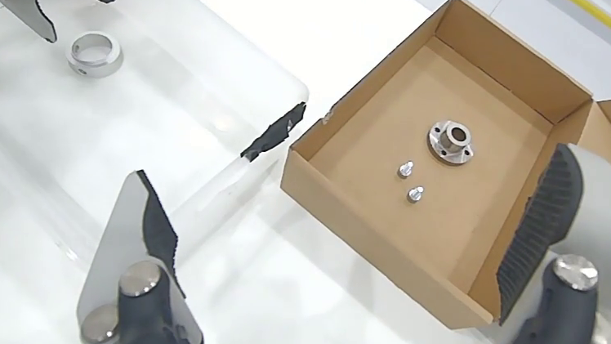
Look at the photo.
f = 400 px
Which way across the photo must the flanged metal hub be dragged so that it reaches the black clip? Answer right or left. Left
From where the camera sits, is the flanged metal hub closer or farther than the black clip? Farther
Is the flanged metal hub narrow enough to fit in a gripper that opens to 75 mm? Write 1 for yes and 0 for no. 1
